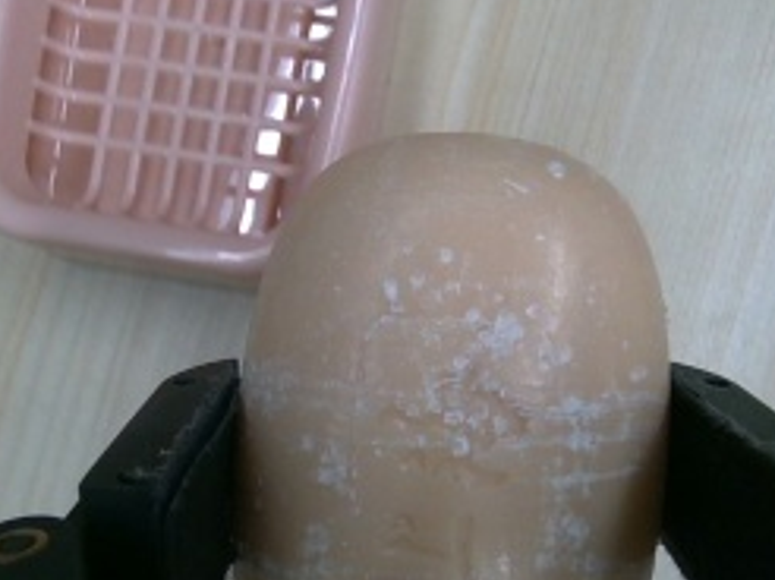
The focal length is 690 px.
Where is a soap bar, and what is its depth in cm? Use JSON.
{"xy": [458, 357], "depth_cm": 7.3}
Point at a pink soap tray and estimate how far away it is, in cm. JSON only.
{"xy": [165, 102], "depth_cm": 15.6}
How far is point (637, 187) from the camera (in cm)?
16.6
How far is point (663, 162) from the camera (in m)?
0.17
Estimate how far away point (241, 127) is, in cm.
15.1
